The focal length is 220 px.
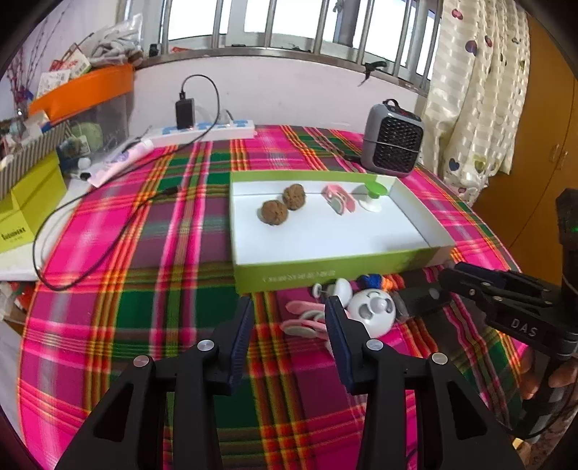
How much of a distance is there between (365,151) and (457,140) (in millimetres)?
544

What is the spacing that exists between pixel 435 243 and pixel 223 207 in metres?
0.260

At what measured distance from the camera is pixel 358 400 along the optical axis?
0.123m

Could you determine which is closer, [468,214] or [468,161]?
[468,214]

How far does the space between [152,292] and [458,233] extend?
0.416 m

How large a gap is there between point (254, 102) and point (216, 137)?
0.668 ft

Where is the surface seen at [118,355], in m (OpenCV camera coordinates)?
(-0.131, 0.084, 0.118)

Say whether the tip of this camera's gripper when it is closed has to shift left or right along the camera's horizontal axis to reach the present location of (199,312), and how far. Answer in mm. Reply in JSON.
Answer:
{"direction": "left", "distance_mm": 70}

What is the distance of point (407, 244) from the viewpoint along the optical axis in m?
0.242

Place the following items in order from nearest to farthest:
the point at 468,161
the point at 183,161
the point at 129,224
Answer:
the point at 129,224, the point at 183,161, the point at 468,161

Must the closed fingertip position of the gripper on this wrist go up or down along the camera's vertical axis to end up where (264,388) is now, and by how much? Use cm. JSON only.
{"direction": "down", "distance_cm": 5.9}

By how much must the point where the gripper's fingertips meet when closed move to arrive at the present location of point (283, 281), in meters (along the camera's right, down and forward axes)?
(-0.004, -0.007, 0.040)

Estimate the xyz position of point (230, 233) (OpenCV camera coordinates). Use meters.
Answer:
(-0.060, -0.012, 0.222)

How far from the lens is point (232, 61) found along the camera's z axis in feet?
1.346

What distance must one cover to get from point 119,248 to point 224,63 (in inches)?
20.43

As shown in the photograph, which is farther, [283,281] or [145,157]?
[145,157]

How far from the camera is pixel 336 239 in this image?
233 mm

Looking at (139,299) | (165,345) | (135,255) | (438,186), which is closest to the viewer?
(165,345)

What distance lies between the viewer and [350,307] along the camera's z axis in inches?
6.32

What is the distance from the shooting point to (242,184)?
25.8 cm

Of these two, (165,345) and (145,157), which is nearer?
(165,345)

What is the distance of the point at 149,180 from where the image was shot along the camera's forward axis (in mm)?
279

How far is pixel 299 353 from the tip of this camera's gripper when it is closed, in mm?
45

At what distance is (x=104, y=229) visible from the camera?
20.1cm

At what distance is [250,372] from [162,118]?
0.633 m

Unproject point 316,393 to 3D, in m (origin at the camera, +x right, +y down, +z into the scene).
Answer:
(0.019, 0.100, 0.126)

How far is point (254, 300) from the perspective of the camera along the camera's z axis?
0.173m
